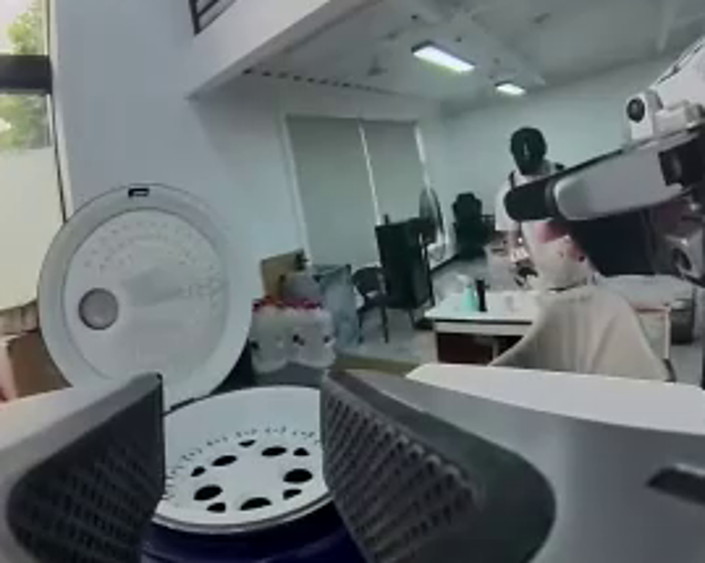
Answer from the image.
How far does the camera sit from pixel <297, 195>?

Looks like 425.9 cm.

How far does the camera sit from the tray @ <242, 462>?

Looks like 38.3 cm.

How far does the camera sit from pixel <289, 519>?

Looks like 26.0 cm.

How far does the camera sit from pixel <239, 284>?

Looks like 51.6 cm.

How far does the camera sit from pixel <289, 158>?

Looks like 416.1 cm.

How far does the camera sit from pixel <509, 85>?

Looks like 545.2 cm.

